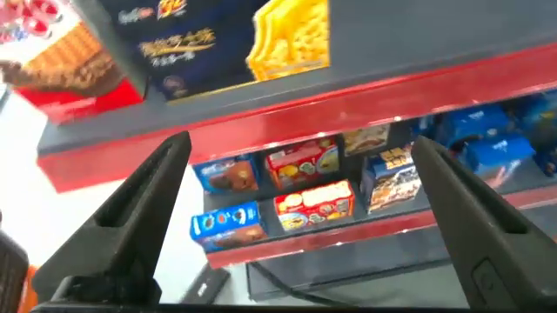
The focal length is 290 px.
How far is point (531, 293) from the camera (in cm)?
6.3
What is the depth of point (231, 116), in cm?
25.7
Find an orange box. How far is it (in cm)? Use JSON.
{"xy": [322, 203], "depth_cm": 55.5}
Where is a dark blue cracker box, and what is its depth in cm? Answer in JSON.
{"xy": [224, 229], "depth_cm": 55.3}
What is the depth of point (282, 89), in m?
0.261
